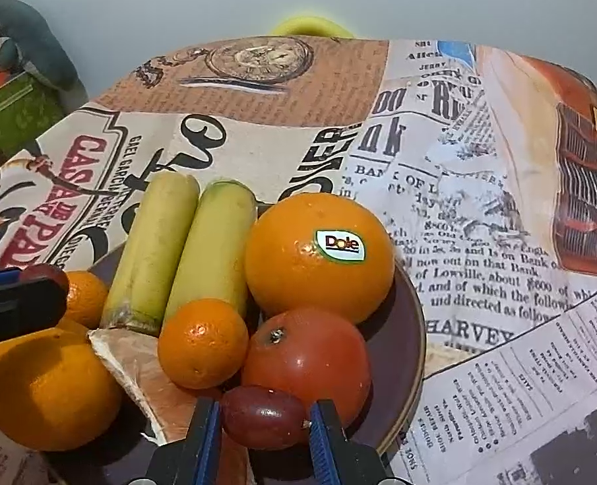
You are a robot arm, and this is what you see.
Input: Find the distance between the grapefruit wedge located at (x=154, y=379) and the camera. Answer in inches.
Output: roughly 5.3 inches
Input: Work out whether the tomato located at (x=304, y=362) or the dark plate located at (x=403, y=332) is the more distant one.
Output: the dark plate
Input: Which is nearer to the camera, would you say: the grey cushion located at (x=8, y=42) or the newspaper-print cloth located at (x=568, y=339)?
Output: the newspaper-print cloth
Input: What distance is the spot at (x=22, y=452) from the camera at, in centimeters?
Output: roughly 14.8 centimeters
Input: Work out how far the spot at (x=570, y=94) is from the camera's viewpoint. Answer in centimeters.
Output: roughly 36.1 centimeters
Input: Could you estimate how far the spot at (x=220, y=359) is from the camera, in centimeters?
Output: roughly 13.2 centimeters
